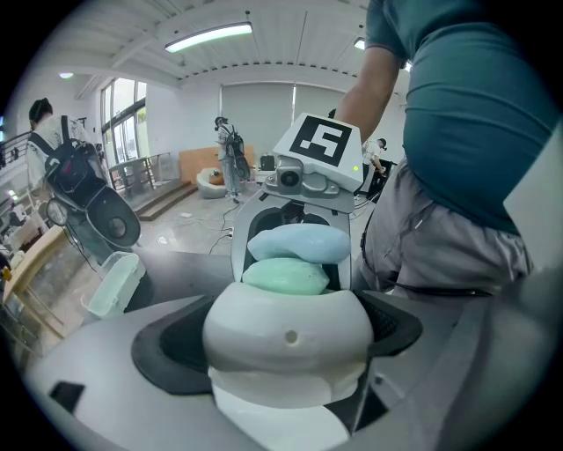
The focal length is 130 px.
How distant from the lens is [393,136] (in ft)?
8.026

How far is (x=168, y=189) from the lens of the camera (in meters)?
2.394

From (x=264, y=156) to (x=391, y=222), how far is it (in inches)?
132.27

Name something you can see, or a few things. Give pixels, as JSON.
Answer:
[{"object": "white rounded bar", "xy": [289, 330]}, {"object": "mint box", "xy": [113, 283]}, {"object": "green bar", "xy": [286, 275]}]

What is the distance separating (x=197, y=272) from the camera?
20.3 centimetres

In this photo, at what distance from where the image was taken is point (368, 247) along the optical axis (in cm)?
36.6

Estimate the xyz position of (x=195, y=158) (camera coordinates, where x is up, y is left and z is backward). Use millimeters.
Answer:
(1752, 2155, -2686)

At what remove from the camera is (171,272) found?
0.195m

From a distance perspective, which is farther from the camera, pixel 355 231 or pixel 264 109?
pixel 264 109

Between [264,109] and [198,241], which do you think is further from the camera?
[264,109]

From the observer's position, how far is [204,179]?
250.0 centimetres

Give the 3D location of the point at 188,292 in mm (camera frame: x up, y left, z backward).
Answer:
(-100, 151, -174)

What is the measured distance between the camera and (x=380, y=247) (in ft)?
1.030

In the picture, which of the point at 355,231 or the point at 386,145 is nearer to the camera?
the point at 355,231

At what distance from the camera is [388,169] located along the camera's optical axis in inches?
94.75

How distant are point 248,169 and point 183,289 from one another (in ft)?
8.561

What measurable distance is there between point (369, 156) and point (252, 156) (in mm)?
2606

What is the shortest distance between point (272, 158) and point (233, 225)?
2.195 metres
